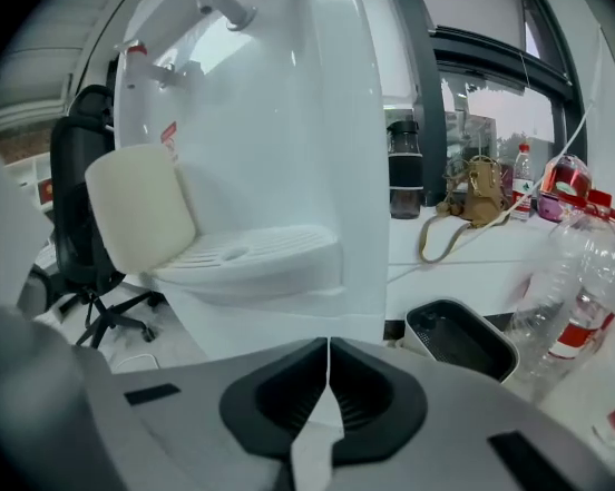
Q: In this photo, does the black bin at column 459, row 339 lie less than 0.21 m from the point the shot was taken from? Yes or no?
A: No.
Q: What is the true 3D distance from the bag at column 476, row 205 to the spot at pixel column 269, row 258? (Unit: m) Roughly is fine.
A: About 0.48 m.
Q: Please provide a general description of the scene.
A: The photo shows a white water dispenser with a pale cup-like container resting on its drip tray, seen from above a gripper with black fingertips. A black office chair stands to the left, while a windowsill on the right holds a brown bag and several bottles. A dark-lined bin and large clear plastic bottles are visible at the lower right.
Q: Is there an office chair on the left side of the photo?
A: Yes, there is.
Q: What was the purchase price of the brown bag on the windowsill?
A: The price of the brown bag cannot be determined from the photo.
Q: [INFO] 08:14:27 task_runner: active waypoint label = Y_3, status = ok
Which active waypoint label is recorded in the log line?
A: The recorded active waypoint label is Y_3.
